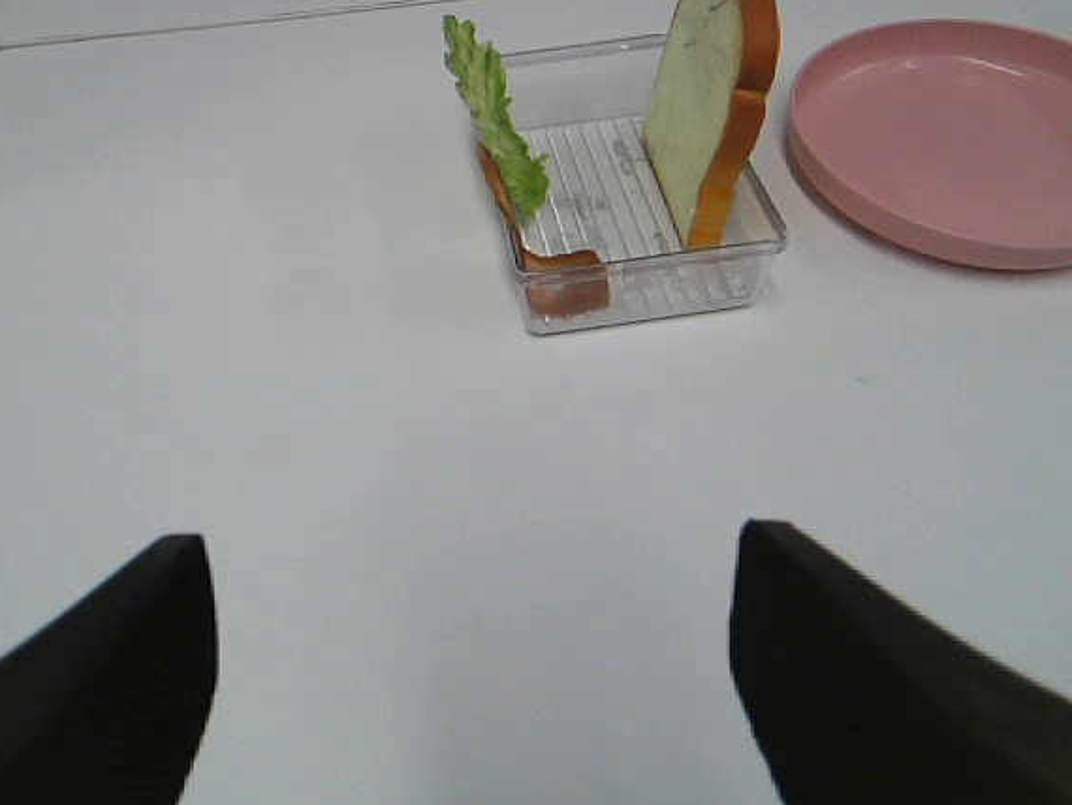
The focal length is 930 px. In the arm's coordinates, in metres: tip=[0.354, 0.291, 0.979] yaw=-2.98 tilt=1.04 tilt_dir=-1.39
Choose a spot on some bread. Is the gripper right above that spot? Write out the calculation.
Bread: at (723, 40)
Going straight down, the gripper lands: below the image
Offset right in the image ≈ 0.121 m
Offset up in the image ≈ 0.343 m
Image right, in the arm's axes = (cos(yaw), sin(yaw)) = (cos(-2.98), sin(-2.98)) = (-0.987, -0.161)
Image up, in the arm's axes = (-sin(yaw), cos(yaw)) = (0.161, -0.987)
Move = offset right × image right + offset up × image up = 0.121 × (-0.987, -0.161) + 0.343 × (0.161, -0.987) = (-0.064, -0.358) m
Goal = tip + move = (0.354, 0.291) + (-0.064, -0.358) = (0.290, -0.067) m
Distance to move = √((-0.064)² + (-0.358)²) = 0.364 m
Lined up (within 0.02 m)? 0.364 ≥ 0.02, so no
